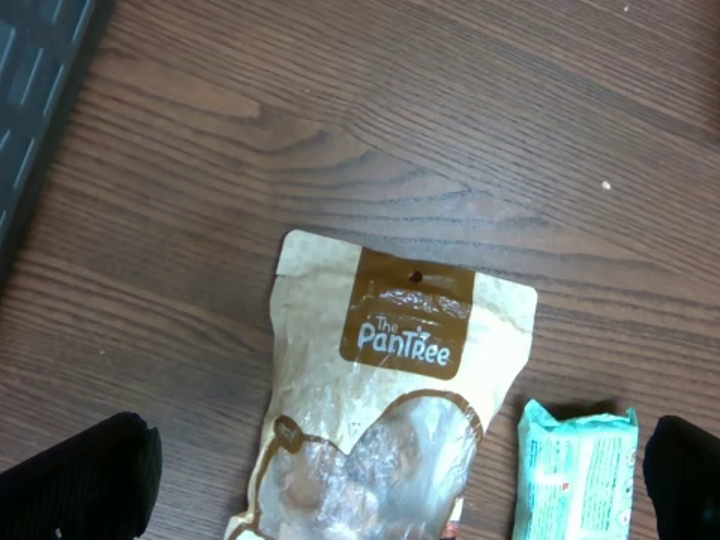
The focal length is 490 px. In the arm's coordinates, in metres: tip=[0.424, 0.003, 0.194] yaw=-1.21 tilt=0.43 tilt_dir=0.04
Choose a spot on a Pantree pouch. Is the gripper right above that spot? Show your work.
Pantree pouch: at (404, 332)
Going straight down, the gripper lands at: (339, 317)
Gap right in the picture ≈ 0.035 m
Gap up in the picture ≈ -0.009 m
Picture right, in the arm's axes = (cos(yaw), sin(yaw)) = (cos(-1.21), sin(-1.21)) = (0.353, -0.936)
Picture up, in the arm's axes = (-sin(yaw), cos(yaw)) = (0.936, 0.353)
Move = gap right × picture right + gap up × picture up = 0.035 × (0.353, -0.936) + (-0.009) × (0.936, 0.353) = (0.004, -0.036) m
New position = tip + move = (0.424, 0.003) + (0.004, -0.036) = (0.428, -0.033) m
Length of the move = √(0.004² + (-0.036)²) = 0.036 m
Lined up (within 0.02 m)? 0.036 ≥ 0.02, so no
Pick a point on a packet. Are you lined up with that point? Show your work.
Packet: at (576, 452)
Going straight down, the gripper lands at: (339, 317)
Gap right in the picture ≈ 0.141 m
Gap up in the picture ≈ -0.082 m
Picture right, in the arm's axes = (cos(yaw), sin(yaw)) = (cos(-1.21), sin(-1.21)) = (0.353, -0.936)
Picture up, in the arm's axes = (-sin(yaw), cos(yaw)) = (0.936, 0.353)
Move = gap right × picture right + gap up × picture up = 0.141 × (0.353, -0.936) + (-0.082) × (0.936, 0.353) = (-0.027, -0.161) m
New position = tip + move = (0.424, 0.003) + (-0.027, -0.161) = (0.397, -0.158) m
Length of the move = √((-0.027)² + (-0.161)²) = 0.163 m
Lined up (within 0.02 m)? 0.163 ≥ 0.02, so no
